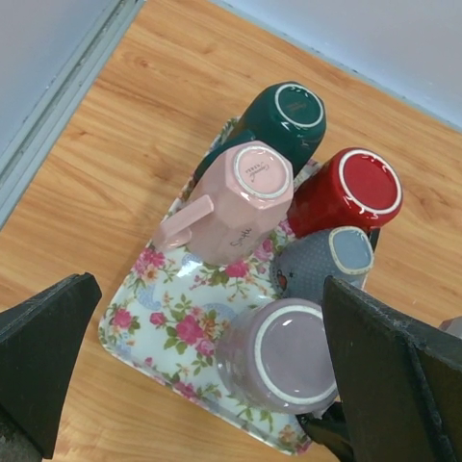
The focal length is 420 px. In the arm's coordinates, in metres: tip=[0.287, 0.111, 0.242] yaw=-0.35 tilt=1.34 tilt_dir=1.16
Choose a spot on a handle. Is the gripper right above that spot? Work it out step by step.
Handle: at (173, 235)
Where the gripper would land: (132, 366)
Gap right in the image ≈ 0.026 m
Gap up in the image ≈ 0.115 m
Image right, in the arm's axes = (cos(yaw), sin(yaw)) = (cos(-0.35), sin(-0.35)) = (0.939, -0.343)
Image up, in the arm's axes = (-sin(yaw), cos(yaw)) = (0.343, 0.939)
Move = gap right * image right + gap up * image up = 0.026 * (0.939, -0.343) + 0.115 * (0.343, 0.939) = (0.064, 0.099) m
Target = tip + move = (0.287, 0.111) + (0.064, 0.099) = (0.351, 0.210) m
Distance to move = sqrt(0.064^2 + 0.099^2) = 0.118 m
Lined up (within 0.02 m)? 0.118 >= 0.02, so no
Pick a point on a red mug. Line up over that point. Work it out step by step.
Red mug: at (348, 196)
Where the gripper would land: (132, 366)
Gap right in the image ≈ 0.175 m
Gap up in the image ≈ 0.146 m
Image right, in the arm's axes = (cos(yaw), sin(yaw)) = (cos(-0.35), sin(-0.35)) = (0.939, -0.343)
Image up, in the arm's axes = (-sin(yaw), cos(yaw)) = (0.343, 0.939)
Move = gap right * image right + gap up * image up = 0.175 * (0.939, -0.343) + 0.146 * (0.343, 0.939) = (0.214, 0.077) m
Target = tip + move = (0.287, 0.111) + (0.214, 0.077) = (0.501, 0.188) m
Distance to move = sqrt(0.214^2 + 0.077^2) = 0.227 m
Lined up before the move (within 0.02 m)? 0.227 >= 0.02, so no
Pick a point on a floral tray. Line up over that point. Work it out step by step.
Floral tray: at (178, 300)
Where the gripper would land: (132, 366)
Gap right in the image ≈ 0.038 m
Gap up in the image ≈ 0.062 m
Image right, in the arm's axes = (cos(yaw), sin(yaw)) = (cos(-0.35), sin(-0.35)) = (0.939, -0.343)
Image up, in the arm's axes = (-sin(yaw), cos(yaw)) = (0.343, 0.939)
Move = gap right * image right + gap up * image up = 0.038 * (0.939, -0.343) + 0.062 * (0.343, 0.939) = (0.057, 0.045) m
Target = tip + move = (0.287, 0.111) + (0.057, 0.045) = (0.344, 0.156) m
Distance to move = sqrt(0.057^2 + 0.045^2) = 0.073 m
Lined up before the move (within 0.02 m)? 0.073 >= 0.02, so no
